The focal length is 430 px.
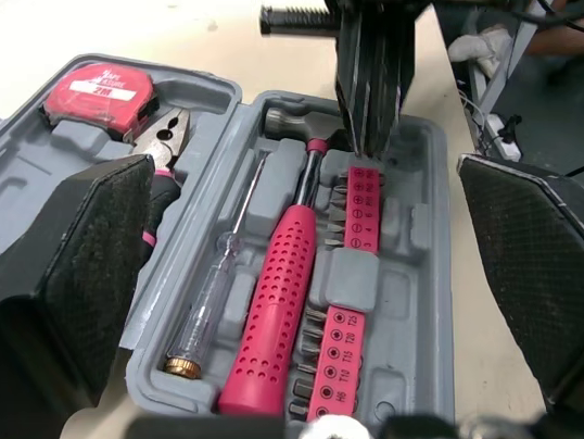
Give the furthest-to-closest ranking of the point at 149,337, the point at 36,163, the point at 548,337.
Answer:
1. the point at 36,163
2. the point at 149,337
3. the point at 548,337

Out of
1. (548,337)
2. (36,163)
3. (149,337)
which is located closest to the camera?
(548,337)

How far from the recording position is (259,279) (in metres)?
0.19

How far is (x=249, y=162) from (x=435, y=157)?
0.339 feet

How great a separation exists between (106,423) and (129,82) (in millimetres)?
189

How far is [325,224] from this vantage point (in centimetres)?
21.5

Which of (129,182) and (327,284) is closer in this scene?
(129,182)

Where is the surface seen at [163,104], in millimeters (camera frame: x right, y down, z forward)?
(-84, -75, 273)

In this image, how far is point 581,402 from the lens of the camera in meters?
0.07

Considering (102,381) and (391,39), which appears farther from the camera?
(391,39)

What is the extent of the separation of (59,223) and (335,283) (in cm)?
13.4

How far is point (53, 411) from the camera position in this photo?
0.06 m

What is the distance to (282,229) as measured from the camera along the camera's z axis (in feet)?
0.65

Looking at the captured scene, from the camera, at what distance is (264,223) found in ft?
0.68

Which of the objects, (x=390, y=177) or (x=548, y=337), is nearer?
(x=548, y=337)

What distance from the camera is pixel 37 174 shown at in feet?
0.77

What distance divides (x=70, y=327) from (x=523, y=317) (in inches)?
2.90

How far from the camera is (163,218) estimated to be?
0.20 m

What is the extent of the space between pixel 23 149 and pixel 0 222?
4.8 cm

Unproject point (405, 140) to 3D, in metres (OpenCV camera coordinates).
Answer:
(0.067, -0.047, 0.251)

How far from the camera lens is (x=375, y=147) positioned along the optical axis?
7.42 inches

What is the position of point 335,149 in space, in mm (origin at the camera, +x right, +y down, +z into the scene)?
(25, -41, 246)

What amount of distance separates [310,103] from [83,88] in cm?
13.7
